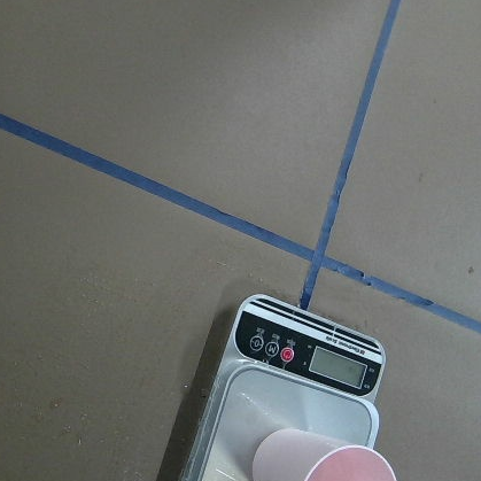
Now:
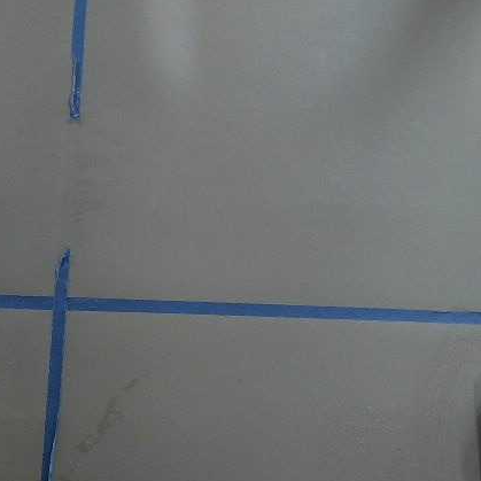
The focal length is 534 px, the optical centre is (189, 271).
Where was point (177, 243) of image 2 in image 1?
out of view
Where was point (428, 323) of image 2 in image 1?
[205, 217]
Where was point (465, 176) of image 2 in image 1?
[297, 97]
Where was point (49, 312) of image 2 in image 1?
out of view
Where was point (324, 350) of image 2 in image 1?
[92, 203]
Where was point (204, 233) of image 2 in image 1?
[10, 37]
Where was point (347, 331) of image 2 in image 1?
[123, 193]
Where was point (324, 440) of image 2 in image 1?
[58, 285]
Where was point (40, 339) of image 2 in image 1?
out of view
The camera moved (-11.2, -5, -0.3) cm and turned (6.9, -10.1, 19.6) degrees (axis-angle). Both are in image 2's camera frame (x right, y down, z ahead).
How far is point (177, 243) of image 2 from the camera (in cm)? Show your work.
Match in image 1: out of view, so can't triangulate
Depth ≈ 41.8 cm
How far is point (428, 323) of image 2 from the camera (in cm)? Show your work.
Match in image 1: (205, 217)
Lens distortion: small
Corrected for the turn = (205, 217) rotated by (-6.9, 10.1, -19.6) degrees = (290, 262)
Disparity in x = 290 - 428 = -138 px
Pixels from centre = 290 - 189 = 101 px
Depth = (focal length × move right - pixels from centre × move ahead) / disparity = (534 × (-11.2) - 101 × (-0.3)) / (-138) = (-5980.8 - (-30.3)) / (-138) = -5950.5 / (-138) = 43.1 cm
